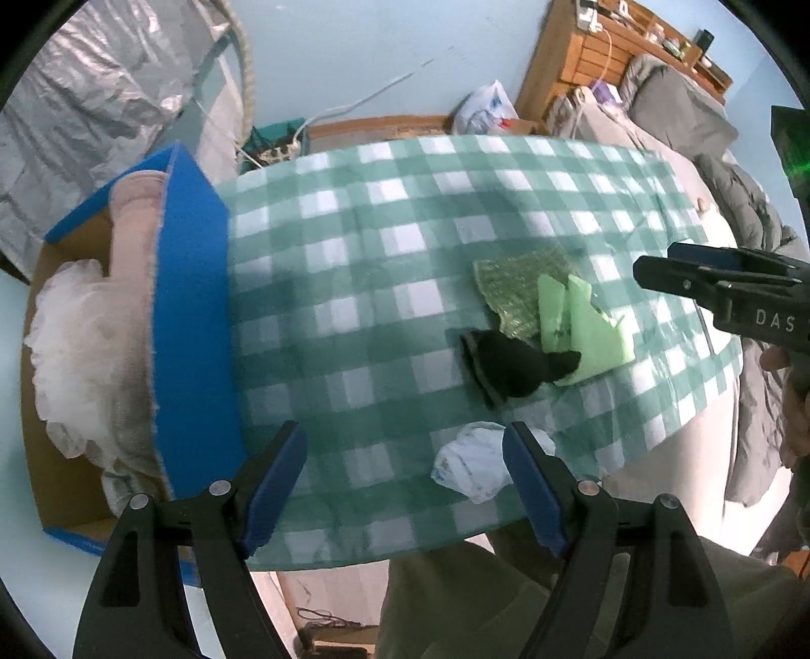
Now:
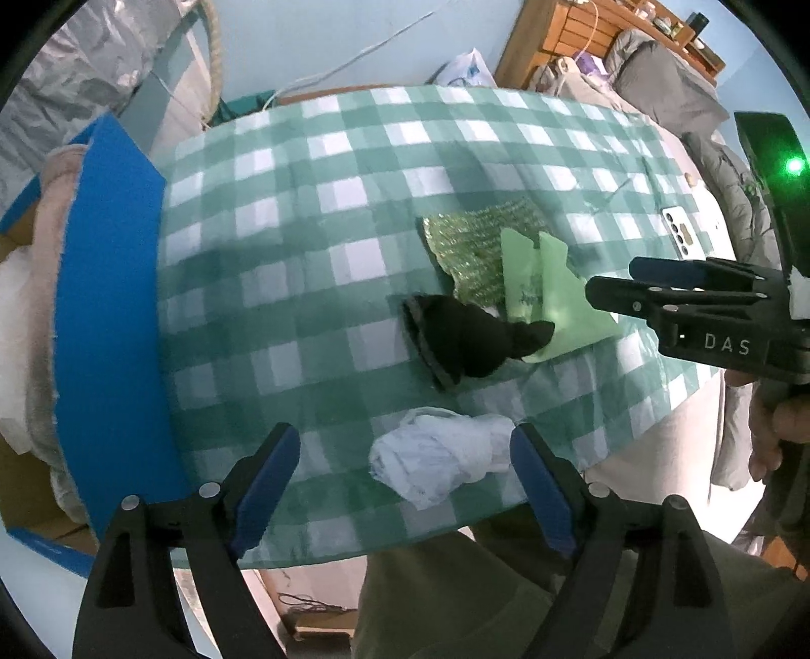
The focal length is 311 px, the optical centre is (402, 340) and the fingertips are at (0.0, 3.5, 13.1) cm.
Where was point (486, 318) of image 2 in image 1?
[527, 348]
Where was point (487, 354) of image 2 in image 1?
[527, 378]
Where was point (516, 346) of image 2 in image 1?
[550, 372]
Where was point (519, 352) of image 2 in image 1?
[551, 377]
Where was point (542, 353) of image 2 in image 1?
[570, 377]
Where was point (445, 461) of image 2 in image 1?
[498, 463]
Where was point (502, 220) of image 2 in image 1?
[538, 265]
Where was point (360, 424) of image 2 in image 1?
[422, 437]
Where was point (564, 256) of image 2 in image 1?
[589, 294]
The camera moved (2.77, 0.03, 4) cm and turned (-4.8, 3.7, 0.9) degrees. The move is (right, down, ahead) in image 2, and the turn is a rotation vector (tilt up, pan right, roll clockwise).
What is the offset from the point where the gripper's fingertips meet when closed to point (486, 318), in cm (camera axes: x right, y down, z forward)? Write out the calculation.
Same point in image 1: (527, 348)
Lens distortion: too large to triangulate
Depth by eye ≈ 17.9 cm
Right of the camera ≈ 5.0 cm
Down from the camera ≈ -1.3 cm
From the fingertips = (right, down, depth) − fingertips = (5.0, -1.3, 17.9) − (0.0, 3.5, 13.1) = (5.0, -4.8, 4.8) cm
Between the fingers? no
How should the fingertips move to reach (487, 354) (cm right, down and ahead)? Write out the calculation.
Same point in image 1: (527, 378)
Lens distortion: too large to triangulate
Depth by eye ≈ 17.3 cm
Right of the camera ≈ 4.9 cm
Down from the camera ≈ 0.8 cm
From the fingertips = (right, down, depth) − fingertips = (4.9, 0.8, 17.3) − (0.0, 3.5, 13.1) = (4.9, -2.7, 4.2) cm
Between the fingers? no
